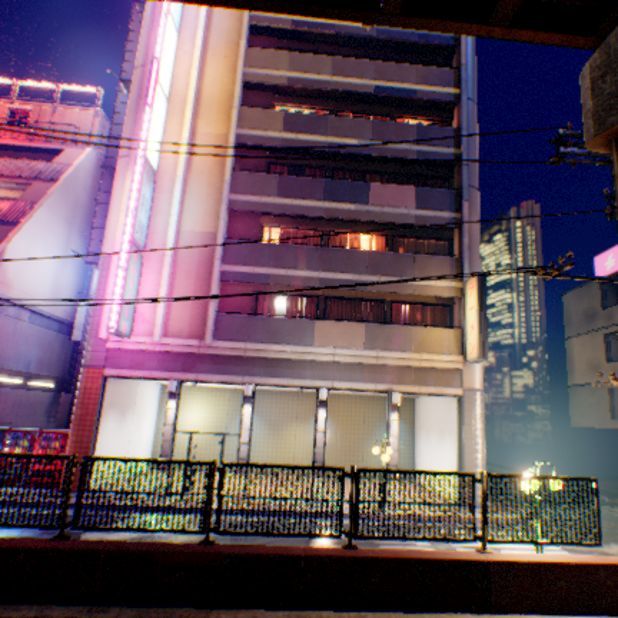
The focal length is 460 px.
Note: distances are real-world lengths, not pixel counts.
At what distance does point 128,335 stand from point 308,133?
11408mm

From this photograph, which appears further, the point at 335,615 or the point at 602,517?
the point at 602,517

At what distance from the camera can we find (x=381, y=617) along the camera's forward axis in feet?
22.2

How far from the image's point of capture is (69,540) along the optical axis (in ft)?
24.7

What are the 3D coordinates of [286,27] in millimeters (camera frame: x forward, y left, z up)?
(21682, 976, 13250)

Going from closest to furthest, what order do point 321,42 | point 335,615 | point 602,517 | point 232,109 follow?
1. point 335,615
2. point 602,517
3. point 232,109
4. point 321,42

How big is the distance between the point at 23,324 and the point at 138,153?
922cm

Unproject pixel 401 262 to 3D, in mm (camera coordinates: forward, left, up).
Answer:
(19140, -3955, 1976)

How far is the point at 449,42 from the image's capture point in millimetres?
21683

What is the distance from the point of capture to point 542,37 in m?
7.24

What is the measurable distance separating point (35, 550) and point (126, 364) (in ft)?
37.9

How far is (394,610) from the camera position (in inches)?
276

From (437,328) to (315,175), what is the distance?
30.5 feet

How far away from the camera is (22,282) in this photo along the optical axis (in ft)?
67.6

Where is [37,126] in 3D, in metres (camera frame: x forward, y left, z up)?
(27.39, 15.41, 10.46)

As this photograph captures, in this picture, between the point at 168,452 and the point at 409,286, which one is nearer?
the point at 168,452

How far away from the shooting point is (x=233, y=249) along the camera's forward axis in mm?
19140

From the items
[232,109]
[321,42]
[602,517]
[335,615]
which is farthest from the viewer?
[321,42]

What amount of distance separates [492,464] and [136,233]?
32150 mm

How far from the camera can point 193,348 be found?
18.3 meters

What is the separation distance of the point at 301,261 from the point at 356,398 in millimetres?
9869

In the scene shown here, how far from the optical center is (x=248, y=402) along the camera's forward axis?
708 inches

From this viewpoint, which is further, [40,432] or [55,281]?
[55,281]
